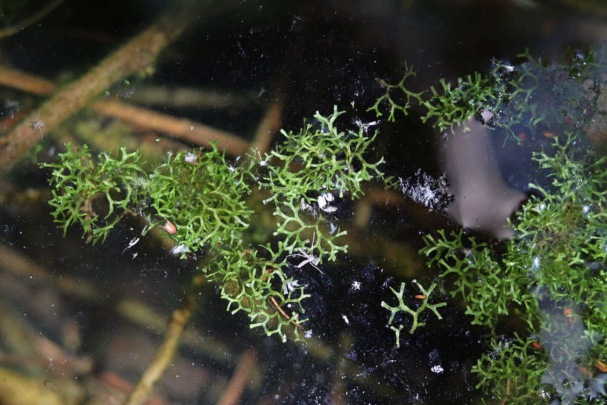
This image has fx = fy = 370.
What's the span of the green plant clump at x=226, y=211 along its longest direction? 56 mm
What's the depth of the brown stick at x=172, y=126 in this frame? 63 mm
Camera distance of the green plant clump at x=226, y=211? 62 mm
